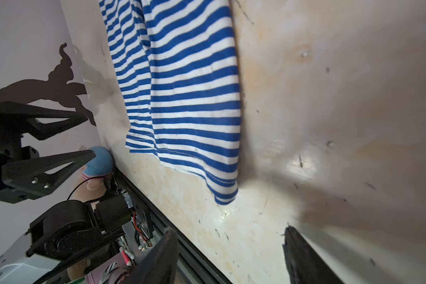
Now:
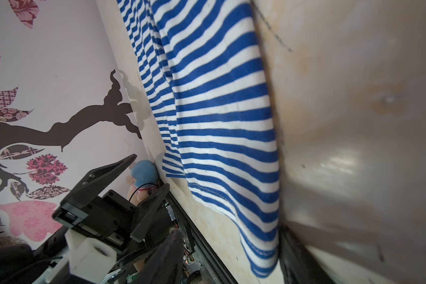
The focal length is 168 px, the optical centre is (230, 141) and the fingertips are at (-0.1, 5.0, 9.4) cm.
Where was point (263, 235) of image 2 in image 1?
[226, 167]
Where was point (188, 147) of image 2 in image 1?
[161, 113]
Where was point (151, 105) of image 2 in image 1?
[118, 78]
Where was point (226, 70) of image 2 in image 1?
[204, 37]
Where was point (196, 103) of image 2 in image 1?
[172, 70]
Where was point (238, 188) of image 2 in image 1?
[207, 140]
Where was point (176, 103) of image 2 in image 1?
[152, 70]
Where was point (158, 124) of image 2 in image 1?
[125, 99]
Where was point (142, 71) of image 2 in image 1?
[112, 41]
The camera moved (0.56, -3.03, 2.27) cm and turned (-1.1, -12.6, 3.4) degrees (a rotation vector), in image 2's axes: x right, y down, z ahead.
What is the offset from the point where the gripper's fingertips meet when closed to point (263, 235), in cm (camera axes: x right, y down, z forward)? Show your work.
In image 1: (226, 167)
Lens distortion: small
With the camera's turn undone = (226, 167) rotated by (1.1, 12.6, -3.4) degrees = (265, 163)
Shift in y = 163 - 235 = -72 px
Pixels from centre = 163 - 141 = 22 px
Depth = (focal length · move down - pixels from centre · move ahead) / shift = (168 · (-3.03) - 22 · 2.27) / (-72) = (-509.04 - 49.94) / (-72) = -558.98 / (-72) = 7.8 cm
Right of the camera ≈ 1.5 cm
Down from the camera ≈ 4.1 cm
From the fingertips = (right, down, depth) - fingertips = (1.5, 4.1, 7.8) - (-0.1, 5.0, 9.4) = (1.6, -0.9, -1.6) cm
Between the fingers? maybe
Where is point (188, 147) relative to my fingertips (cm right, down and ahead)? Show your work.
In image 1: (161, 113)
Lens distortion: small, but non-square pixels can throw off triangulation
Depth by eye ≈ 14.4 cm
Right of the camera = (x - centre x) · depth / focal length = (188 - 230) · 14.4 / 168 = -3.6 cm
Down from the camera = (y - centre y) · depth / focal length = (147 - 141) · 14.4 / 168 = 0.5 cm
From the fingertips = (right, down, depth) - fingertips = (-3.6, 0.5, 14.4) - (-0.1, 5.0, 9.4) = (-3.5, -4.5, 5.0) cm
Between the fingers? no
